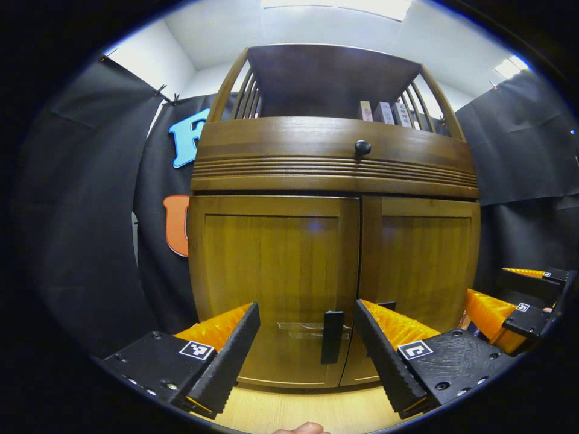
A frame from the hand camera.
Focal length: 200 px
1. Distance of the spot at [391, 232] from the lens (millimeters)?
About 259 millimeters from the camera.
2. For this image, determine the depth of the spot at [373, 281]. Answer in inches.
Approximately 10.2 inches.
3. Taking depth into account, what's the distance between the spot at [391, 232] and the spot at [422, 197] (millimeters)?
About 88 millimeters, straight-line.
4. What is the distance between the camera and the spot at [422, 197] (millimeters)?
Close to 256 millimeters.
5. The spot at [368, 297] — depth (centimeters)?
It's 25.8 centimeters away.
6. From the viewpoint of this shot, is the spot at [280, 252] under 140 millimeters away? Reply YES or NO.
NO
